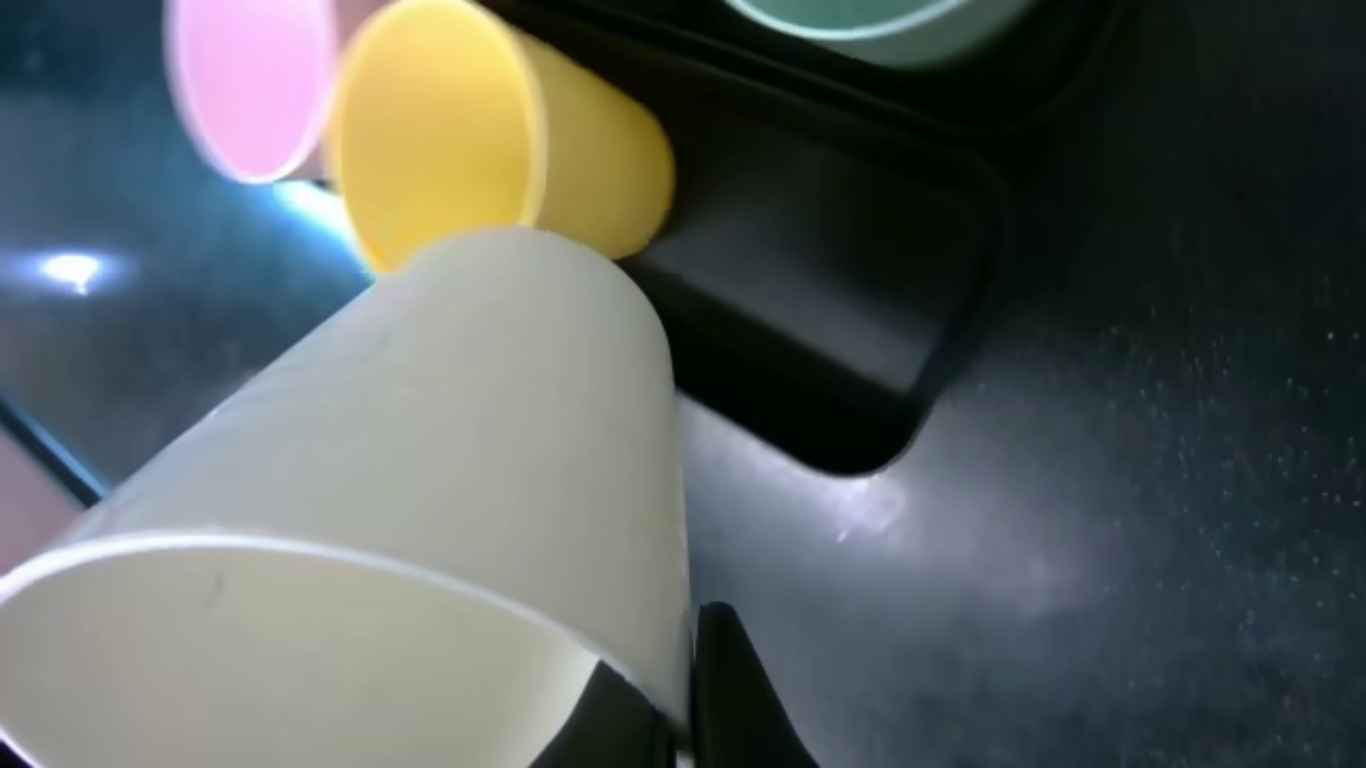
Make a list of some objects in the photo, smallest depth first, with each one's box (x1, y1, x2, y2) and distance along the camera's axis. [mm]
black plastic tray: [534, 0, 1131, 139]; 186 mm
yellow cup: [327, 0, 674, 273]; 197 mm
black plastic tray: [504, 4, 1012, 474]; 220 mm

